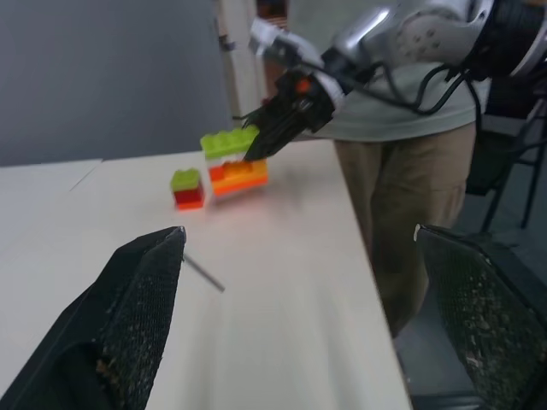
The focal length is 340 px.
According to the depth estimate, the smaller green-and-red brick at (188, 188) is 38.8 centimeters from the camera.
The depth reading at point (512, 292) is 6.4 centimeters.
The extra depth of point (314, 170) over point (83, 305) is 38.0 centimeters.
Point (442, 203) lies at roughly 64.9 centimeters from the camera.
